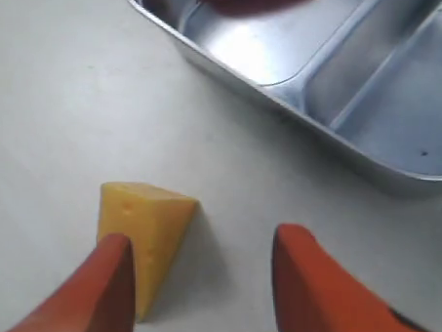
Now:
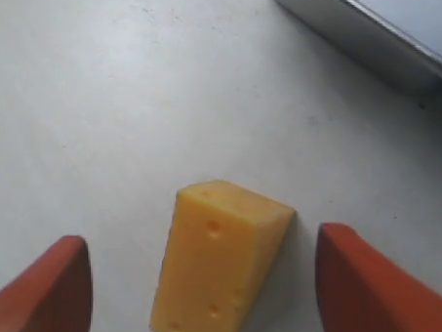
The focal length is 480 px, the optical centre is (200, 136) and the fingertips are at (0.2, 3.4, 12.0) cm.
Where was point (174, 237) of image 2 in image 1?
[101, 218]
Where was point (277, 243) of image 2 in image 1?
[183, 222]
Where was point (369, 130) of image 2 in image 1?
[246, 141]
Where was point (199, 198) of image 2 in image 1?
[117, 188]
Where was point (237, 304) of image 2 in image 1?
[150, 261]
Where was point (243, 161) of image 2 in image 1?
[160, 169]
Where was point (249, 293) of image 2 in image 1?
[159, 254]
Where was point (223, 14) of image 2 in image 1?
[148, 66]
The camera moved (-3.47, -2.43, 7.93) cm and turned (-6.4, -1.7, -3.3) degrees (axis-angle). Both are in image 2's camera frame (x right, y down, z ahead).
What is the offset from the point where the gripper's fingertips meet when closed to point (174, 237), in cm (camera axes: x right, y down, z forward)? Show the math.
Same point in image 1: (101, 218)
Lens distortion: small
Without the rotation = (101, 218) rotated by (6.4, 1.7, 3.3) degrees = (114, 158)
Disparity in y = 158 - 237 = -79 px
Pixels from centre = 158 - 136 = 22 px
Depth = (focal length * move down - pixels from centre * move ahead) / disparity = (480 * (-2.43) - 22 * 7.93) / (-79) = (-1166.4 - 174.46) / (-79) = -1340.86 / (-79) = 17.0 cm
Right of the camera = (x - centre x) * depth / focal length = (174 - 200) * 17.0 / 480 = -0.9 cm
Down from the camera = (y - centre y) * depth / focal length = (237 - 136) * 17.0 / 480 = 3.6 cm
From the fingertips = (right, down, depth) - fingertips = (-0.9, 3.6, 17.0) - (0.2, 3.4, 12.0) = (-1.1, 0.2, 5.0) cm
Between the fingers? no
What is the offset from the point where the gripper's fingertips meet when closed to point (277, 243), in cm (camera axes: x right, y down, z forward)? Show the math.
Same point in image 1: (183, 222)
Lens distortion: small
Without the rotation = (183, 222) rotated by (6.4, 1.7, 3.3) degrees = (194, 167)
Disparity in x = 194 - 277 = -83 px
Pixels from centre = 194 - 200 = -6 px
Depth = (focal length * move right - pixels from centre * move ahead) / disparity = (480 * (-3.47) - (-6) * 7.93) / (-83) = (-1665.6 - (-47.58)) / (-83) = -1618.02 / (-83) = 19.5 cm
Right of the camera = (x - centre x) * depth / focal length = (277 - 200) * 19.5 / 480 = 3.1 cm
Down from the camera = (y - centre y) * depth / focal length = (243 - 136) * 19.5 / 480 = 4.3 cm
From the fingertips = (right, down, depth) - fingertips = (3.1, 4.3, 19.5) - (0.2, 3.4, 12.0) = (2.9, 0.9, 7.5) cm
Between the fingers? no
